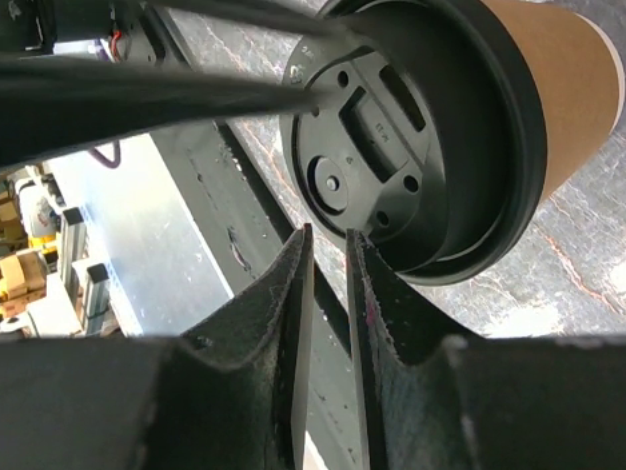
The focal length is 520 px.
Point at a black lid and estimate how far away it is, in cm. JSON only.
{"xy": [422, 160], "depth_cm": 11.8}
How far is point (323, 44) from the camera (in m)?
0.13
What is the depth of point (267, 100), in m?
0.11
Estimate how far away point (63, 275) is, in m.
1.00
